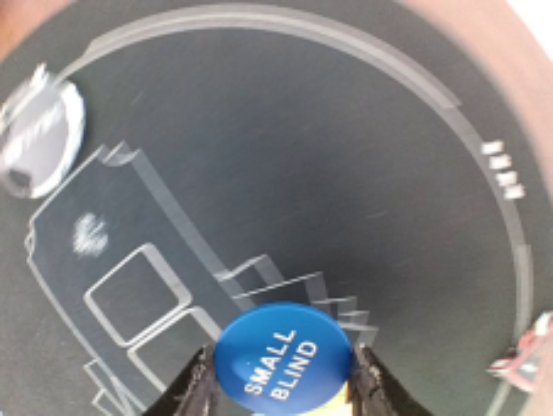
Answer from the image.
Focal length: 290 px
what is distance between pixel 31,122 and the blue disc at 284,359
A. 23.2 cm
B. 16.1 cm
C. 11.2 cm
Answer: B
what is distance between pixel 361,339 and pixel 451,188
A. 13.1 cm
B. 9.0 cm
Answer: B
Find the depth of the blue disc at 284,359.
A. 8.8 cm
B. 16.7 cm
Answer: A
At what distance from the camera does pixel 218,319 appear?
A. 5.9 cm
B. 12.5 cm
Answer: B
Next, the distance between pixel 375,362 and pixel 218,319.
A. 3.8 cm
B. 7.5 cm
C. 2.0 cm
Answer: B
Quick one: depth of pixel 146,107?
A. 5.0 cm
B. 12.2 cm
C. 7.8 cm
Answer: B
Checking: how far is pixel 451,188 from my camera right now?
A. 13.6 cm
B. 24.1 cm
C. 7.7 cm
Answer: A
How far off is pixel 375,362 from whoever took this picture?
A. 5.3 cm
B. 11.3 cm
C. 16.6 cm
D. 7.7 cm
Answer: D
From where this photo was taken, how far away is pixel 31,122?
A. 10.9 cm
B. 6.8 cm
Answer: A
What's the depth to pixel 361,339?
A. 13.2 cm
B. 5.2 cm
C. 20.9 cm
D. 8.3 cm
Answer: A
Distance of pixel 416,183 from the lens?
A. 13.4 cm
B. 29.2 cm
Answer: A
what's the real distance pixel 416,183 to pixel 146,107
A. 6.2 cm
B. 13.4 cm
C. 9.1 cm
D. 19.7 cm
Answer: B
